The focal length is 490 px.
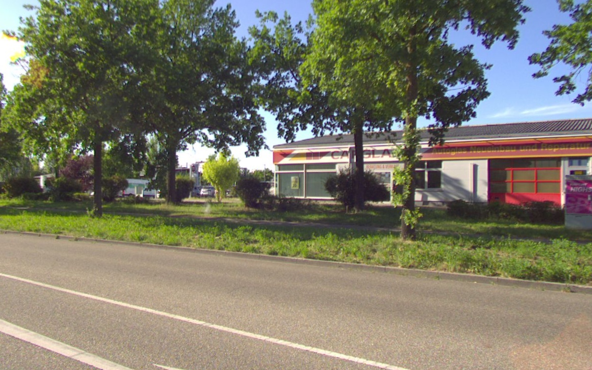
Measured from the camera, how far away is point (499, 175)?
30306 millimetres

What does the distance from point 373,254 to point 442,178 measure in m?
21.6

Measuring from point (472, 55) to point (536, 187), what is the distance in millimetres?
19464

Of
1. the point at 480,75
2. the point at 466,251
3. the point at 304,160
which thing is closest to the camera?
the point at 466,251

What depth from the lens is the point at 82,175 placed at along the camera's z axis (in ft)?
192

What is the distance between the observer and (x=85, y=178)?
193 ft

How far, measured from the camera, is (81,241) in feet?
48.5

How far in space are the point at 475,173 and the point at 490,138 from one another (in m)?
2.11

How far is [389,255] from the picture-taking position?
10.9 m

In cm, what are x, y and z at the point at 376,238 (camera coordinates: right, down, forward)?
(190, 126, 1237)

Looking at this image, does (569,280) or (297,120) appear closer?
(569,280)

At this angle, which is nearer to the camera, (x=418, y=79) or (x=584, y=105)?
(x=418, y=79)

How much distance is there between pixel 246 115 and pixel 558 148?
16686 millimetres

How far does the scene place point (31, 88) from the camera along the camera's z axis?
1699 centimetres

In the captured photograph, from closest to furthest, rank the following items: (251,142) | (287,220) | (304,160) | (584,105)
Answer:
1. (584,105)
2. (287,220)
3. (251,142)
4. (304,160)

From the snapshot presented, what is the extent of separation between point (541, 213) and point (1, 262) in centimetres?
1773

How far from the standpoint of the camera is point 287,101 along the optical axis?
2084 centimetres

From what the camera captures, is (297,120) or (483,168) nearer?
(297,120)

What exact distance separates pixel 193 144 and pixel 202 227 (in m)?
16.0

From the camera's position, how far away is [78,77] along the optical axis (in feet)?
52.2

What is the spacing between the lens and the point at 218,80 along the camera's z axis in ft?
79.8

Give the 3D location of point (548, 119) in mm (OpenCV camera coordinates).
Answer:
(16628, -4248, 35919)

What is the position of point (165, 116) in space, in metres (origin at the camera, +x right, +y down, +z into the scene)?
(-4.82, -2.45, 17.62)
